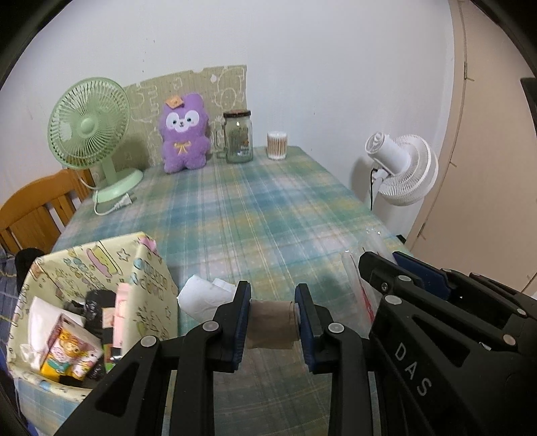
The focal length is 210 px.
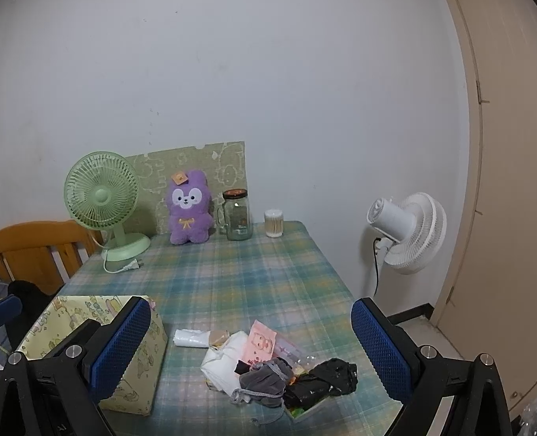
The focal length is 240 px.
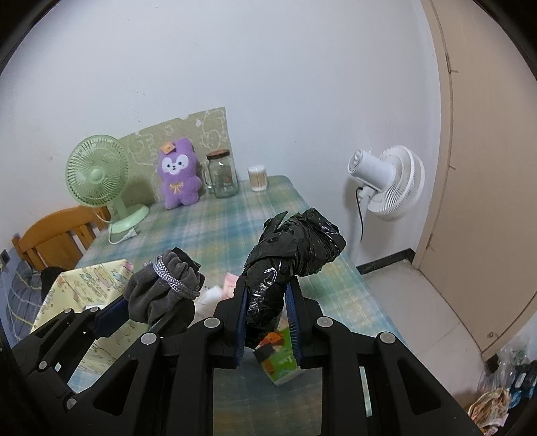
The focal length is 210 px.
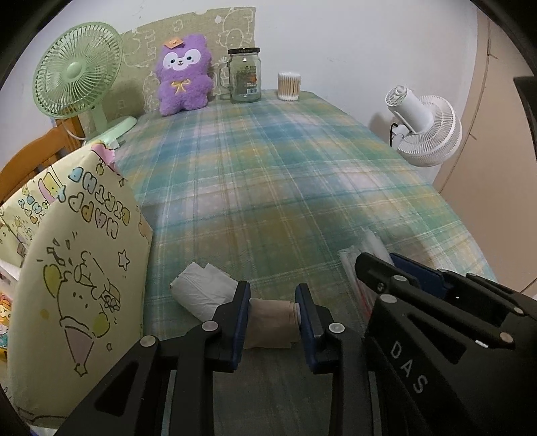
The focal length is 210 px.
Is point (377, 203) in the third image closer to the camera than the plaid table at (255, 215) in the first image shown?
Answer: No.
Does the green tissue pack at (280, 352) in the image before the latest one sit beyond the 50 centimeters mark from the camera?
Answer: No.
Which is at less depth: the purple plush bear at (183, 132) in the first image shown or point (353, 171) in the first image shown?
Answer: purple plush bear at (183, 132) in the first image shown
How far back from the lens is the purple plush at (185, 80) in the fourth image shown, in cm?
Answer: 33.8
